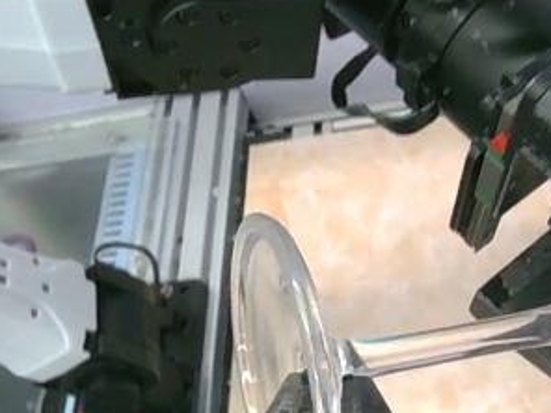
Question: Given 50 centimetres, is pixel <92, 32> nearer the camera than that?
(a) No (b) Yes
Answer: b

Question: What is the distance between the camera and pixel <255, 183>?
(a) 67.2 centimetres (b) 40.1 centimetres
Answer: a

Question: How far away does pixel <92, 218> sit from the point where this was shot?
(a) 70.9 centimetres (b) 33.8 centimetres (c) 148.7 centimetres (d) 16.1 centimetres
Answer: a

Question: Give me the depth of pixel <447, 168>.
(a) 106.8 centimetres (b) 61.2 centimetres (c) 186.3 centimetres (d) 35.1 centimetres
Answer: b

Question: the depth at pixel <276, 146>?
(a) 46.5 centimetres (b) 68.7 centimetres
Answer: b

